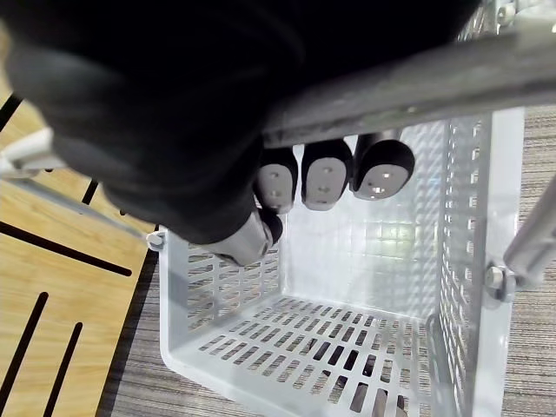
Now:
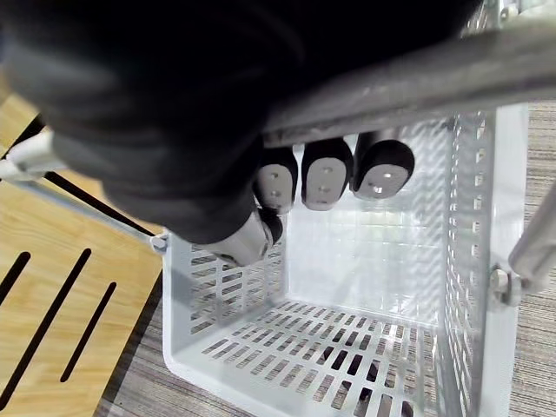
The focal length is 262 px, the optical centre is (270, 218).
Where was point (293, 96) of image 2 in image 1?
on the gripper
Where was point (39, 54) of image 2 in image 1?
on the gripper
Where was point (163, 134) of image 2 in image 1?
on the gripper
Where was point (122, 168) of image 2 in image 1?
on the gripper
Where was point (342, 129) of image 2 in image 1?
on the gripper
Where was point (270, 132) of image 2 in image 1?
on the gripper
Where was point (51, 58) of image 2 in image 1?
on the gripper
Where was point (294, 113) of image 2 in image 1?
on the gripper
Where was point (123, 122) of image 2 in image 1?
on the gripper
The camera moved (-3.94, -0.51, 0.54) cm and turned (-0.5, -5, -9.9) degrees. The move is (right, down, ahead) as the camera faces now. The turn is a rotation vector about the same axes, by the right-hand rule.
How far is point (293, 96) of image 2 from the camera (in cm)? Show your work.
Match in image 1: it moves with the camera, so can't triangulate
Depth ≈ 6.0 cm
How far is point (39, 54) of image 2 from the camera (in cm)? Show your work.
Match in image 1: it moves with the camera, so can't triangulate
Depth ≈ 4.0 cm
